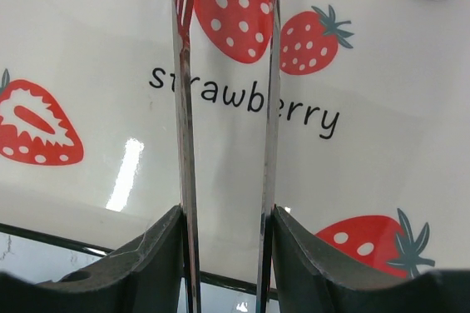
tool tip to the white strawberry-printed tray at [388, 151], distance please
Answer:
4 inches
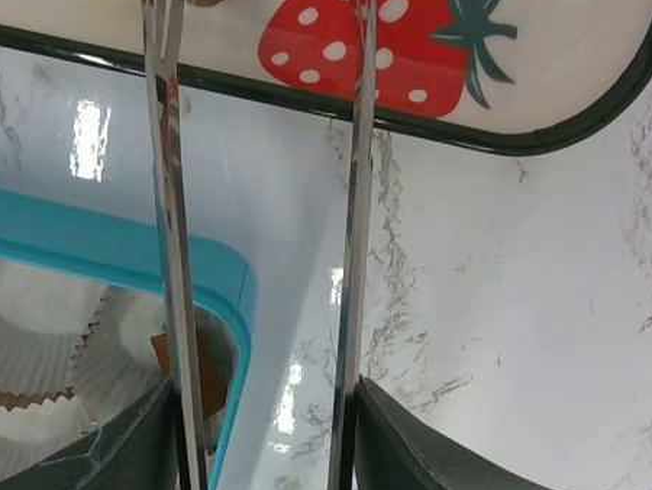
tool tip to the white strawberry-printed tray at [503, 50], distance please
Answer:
6 inches
